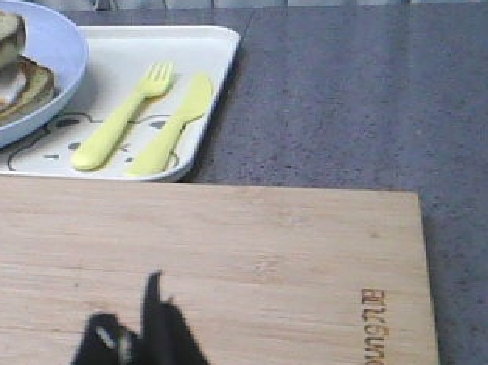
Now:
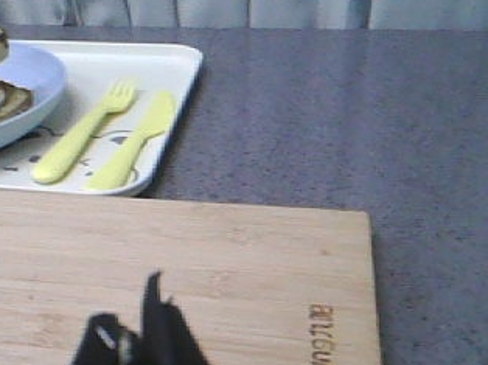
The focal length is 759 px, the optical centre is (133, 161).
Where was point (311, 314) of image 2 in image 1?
[363, 299]
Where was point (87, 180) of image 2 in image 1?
[127, 167]
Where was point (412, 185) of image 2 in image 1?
[462, 164]
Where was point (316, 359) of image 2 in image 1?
[369, 345]
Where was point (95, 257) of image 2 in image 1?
[140, 243]
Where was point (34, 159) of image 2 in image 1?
[74, 146]
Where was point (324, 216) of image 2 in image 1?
[372, 198]
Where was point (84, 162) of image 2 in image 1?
[124, 148]
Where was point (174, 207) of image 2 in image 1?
[217, 191]
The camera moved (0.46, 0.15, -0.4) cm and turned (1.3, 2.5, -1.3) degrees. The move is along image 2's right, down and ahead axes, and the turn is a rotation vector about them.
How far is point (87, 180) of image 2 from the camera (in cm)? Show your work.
Match in image 1: (127, 167)
Lens distortion: small
With the camera's turn undone = (127, 167) rotated by (-1.3, -2.5, 1.3) degrees = (94, 184)
Parallax in x = 94 - 87 = 7 px, too small to triangulate
Depth by eye ~ 46.6 cm
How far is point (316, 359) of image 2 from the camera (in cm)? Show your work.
Match in image 1: (369, 345)
Lens distortion: small
With the camera's turn undone = (369, 345) rotated by (-1.3, -2.5, 1.3) degrees = (330, 366)
Parallax in x = 330 - 316 = 14 px
Pixels from centre = 330 - 133 = 197 px
Depth = (focal length * move right - pixels from centre * move ahead) / parallax = (759 * 0.46 - 197 * (-0.4)) / 14 = (349.14 - (-78.8)) / 14 = 427.94 / 14 = 30.6 cm
